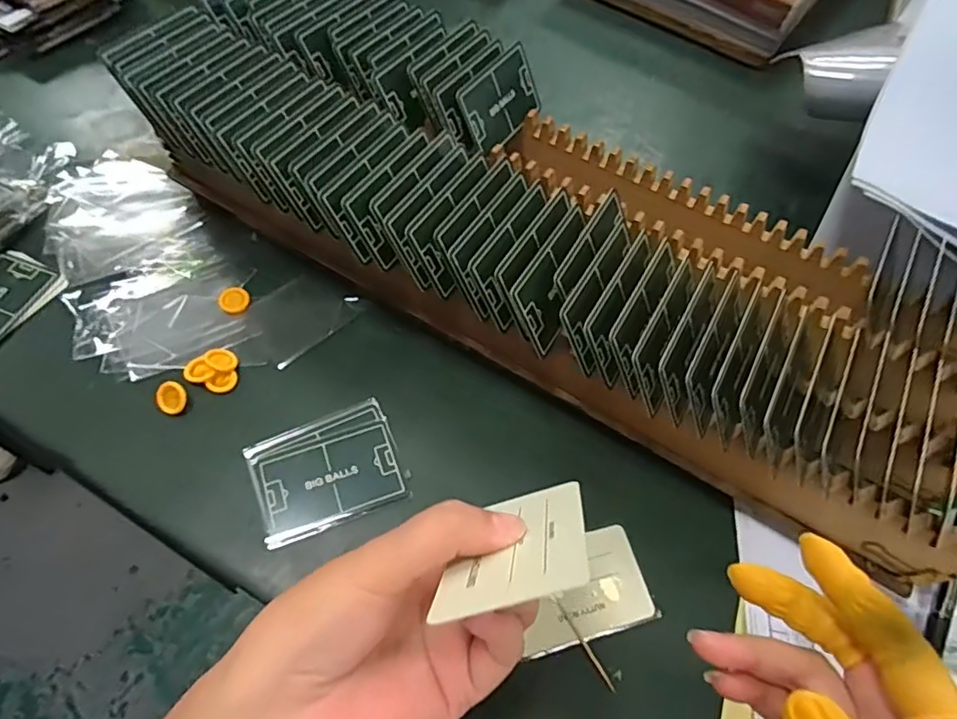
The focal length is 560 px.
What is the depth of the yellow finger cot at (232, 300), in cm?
40.7
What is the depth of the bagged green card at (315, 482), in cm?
35.0
